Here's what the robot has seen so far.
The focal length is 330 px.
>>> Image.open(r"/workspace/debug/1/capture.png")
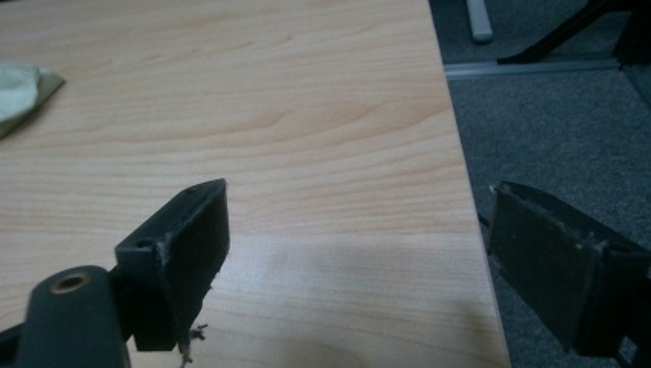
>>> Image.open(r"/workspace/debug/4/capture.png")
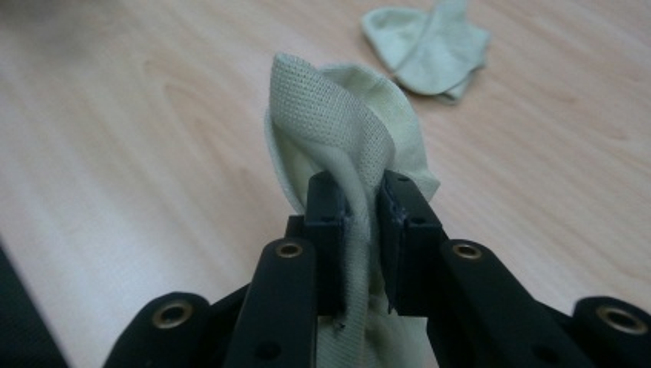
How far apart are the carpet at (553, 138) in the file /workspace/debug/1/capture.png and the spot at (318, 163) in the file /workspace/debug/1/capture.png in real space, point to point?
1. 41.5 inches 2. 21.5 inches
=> 1.
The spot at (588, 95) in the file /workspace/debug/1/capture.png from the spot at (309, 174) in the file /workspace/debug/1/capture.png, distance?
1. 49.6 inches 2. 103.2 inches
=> 1.
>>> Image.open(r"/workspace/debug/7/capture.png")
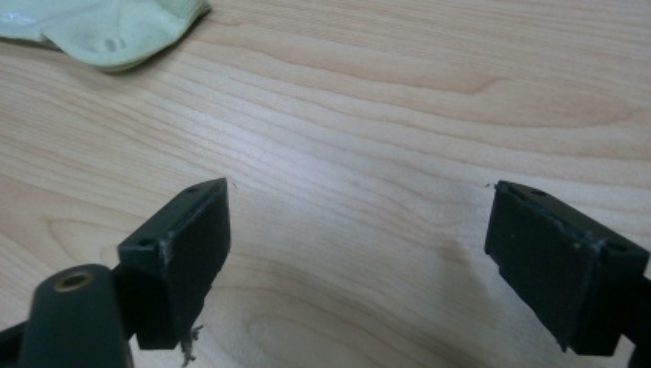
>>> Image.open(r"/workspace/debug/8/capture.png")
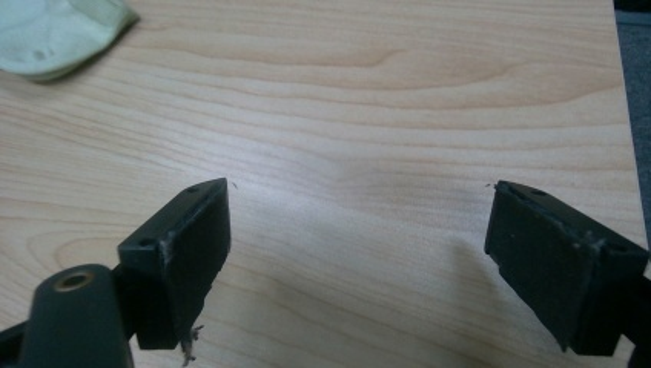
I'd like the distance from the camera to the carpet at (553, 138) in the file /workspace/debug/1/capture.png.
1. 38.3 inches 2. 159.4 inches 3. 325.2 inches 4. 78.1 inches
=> 1.
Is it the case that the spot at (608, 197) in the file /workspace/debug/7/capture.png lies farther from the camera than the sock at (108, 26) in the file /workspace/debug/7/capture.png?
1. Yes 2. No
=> 2.
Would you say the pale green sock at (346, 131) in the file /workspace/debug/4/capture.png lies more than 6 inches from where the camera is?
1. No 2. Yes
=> 1.
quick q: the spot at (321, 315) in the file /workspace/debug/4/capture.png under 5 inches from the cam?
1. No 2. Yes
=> 2.
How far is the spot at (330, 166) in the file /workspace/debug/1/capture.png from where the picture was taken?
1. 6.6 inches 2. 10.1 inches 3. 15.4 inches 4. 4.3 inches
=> 1.
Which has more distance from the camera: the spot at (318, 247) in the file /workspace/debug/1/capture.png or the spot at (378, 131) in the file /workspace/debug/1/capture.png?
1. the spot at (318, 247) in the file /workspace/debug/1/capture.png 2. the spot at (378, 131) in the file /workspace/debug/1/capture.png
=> 2.
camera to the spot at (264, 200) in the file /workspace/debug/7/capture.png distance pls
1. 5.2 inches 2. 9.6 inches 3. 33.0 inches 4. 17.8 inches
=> 1.
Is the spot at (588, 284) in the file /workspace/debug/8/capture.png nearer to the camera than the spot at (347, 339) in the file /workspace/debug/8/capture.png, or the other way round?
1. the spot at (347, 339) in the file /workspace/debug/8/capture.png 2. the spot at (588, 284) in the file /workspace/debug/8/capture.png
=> 2.
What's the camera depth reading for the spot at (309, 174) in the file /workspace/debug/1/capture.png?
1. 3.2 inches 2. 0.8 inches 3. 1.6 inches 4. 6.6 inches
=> 4.
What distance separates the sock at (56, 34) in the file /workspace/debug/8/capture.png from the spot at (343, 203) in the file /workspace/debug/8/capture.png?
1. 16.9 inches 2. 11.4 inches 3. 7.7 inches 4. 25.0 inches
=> 3.
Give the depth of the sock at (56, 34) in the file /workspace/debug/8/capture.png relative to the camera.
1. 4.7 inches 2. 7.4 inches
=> 2.
